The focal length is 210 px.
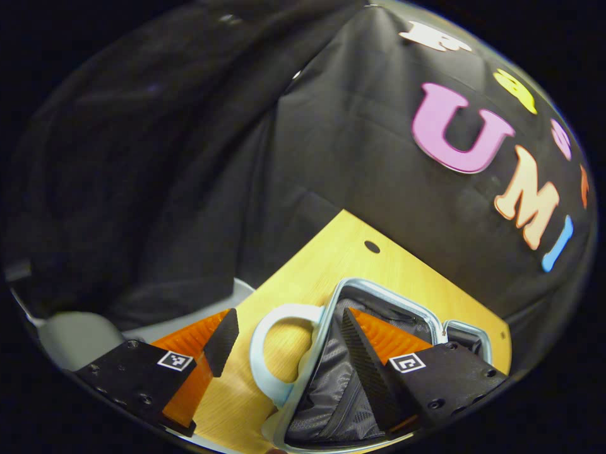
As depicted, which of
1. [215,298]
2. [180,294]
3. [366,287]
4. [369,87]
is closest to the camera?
[366,287]

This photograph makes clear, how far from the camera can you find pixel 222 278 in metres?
0.810

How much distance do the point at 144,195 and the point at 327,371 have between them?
21.72 inches

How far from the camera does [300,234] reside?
76.1 cm

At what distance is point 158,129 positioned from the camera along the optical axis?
31.8cm

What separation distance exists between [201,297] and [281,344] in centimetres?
71.0

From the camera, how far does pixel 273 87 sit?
1.558ft

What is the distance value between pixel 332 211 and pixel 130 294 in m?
0.788

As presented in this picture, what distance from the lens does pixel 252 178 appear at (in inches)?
26.43

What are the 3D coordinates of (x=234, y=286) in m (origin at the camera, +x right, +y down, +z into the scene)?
(-0.329, 0.327, 0.896)

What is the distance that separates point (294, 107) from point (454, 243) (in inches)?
29.32

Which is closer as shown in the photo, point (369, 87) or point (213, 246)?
point (369, 87)

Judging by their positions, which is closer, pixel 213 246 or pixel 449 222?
pixel 449 222

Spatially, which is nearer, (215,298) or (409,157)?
(409,157)

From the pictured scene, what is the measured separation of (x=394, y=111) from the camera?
493 millimetres

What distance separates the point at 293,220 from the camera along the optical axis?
74.0 centimetres

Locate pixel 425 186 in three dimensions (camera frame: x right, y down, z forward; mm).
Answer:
(385, -144, 541)

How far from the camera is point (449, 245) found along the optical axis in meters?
0.558

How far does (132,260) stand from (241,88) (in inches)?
25.14

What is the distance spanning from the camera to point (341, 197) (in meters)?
0.678

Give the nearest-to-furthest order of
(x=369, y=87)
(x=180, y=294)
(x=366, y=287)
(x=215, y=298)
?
(x=366, y=287) < (x=369, y=87) < (x=180, y=294) < (x=215, y=298)

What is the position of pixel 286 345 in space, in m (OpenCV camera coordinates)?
(-0.018, 0.161, 0.203)

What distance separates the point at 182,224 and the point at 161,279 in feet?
0.815
